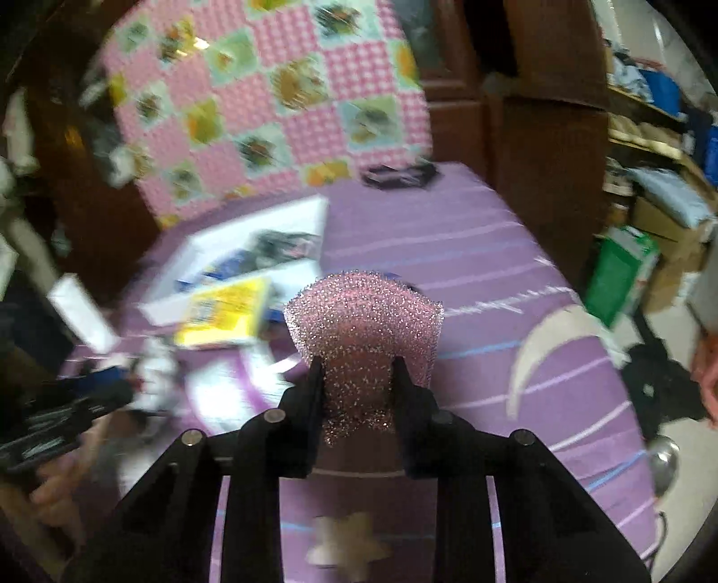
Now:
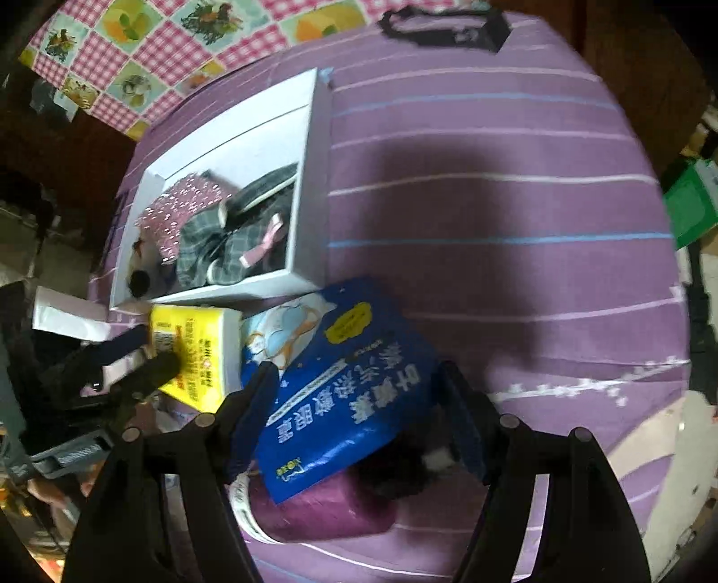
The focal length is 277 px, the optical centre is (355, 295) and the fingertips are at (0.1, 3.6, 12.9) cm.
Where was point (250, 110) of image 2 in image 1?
[275, 216]
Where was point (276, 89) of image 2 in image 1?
[294, 205]
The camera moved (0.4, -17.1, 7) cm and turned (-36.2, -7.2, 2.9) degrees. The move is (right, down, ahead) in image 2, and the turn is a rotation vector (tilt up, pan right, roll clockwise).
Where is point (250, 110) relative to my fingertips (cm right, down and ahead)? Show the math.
Match in image 1: (275, 216)
Lens distortion: too large to triangulate
Estimated depth ~ 21.7 cm
Right of the camera ~ -10.6 cm
Down from the camera ~ -18.6 cm
From the fingertips = (right, down, depth) - fingertips = (-10.6, -18.6, 21.7) - (0.1, 3.6, 12.9) = (-10.7, -22.2, 8.8) cm
Between the fingers? no
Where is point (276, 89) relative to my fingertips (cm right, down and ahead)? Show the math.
Match in image 1: (294, 205)
Lens distortion: too large to triangulate
Estimated depth ~ 19.7 cm
Right of the camera ~ -7.4 cm
Down from the camera ~ -19.2 cm
From the fingertips = (right, down, depth) - fingertips = (-7.4, -19.2, 19.7) - (0.1, 3.6, 12.9) = (-7.5, -22.8, 6.8) cm
Between the fingers? no
